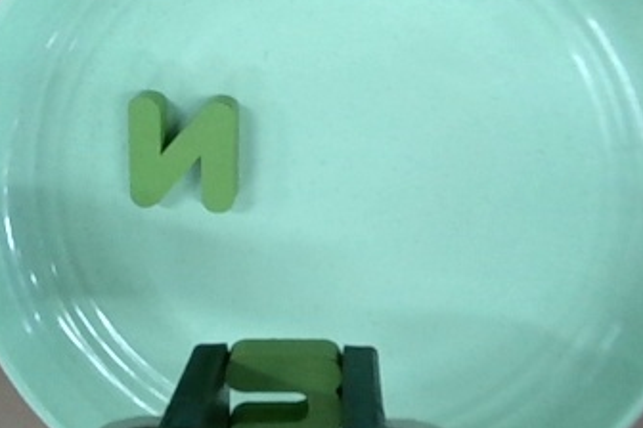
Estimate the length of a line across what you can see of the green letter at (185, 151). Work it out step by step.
Physical size ~ 2.9 cm
Edge pixels: (131, 149), (238, 154)
Size in pixels = sqrt((238 - 131)**2 + (154 - 149)**2) = 107 px
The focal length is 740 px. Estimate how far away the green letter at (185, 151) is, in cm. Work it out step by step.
Distance from the camera = focal length * physical size / size in pixels = 740 * 2.9 / 107 = 20.1 cm
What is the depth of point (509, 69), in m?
0.198
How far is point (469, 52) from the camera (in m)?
0.197
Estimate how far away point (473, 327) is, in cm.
22.0
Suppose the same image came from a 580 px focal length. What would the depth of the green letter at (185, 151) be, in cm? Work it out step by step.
Distance from the camera = focal length * physical size / size in pixels = 580 * 2.9 / 107 = 15.7 cm
